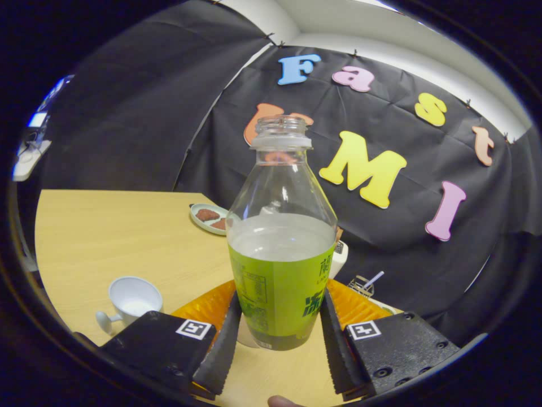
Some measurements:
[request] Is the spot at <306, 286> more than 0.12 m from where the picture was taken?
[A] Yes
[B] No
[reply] B
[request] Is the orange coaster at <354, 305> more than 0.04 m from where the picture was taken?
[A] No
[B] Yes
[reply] B
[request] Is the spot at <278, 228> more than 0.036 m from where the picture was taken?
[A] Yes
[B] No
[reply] A
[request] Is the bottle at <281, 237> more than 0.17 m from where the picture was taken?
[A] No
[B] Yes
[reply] A
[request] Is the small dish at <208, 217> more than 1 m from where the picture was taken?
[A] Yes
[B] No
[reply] B
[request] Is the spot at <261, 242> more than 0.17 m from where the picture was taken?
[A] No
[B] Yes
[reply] A
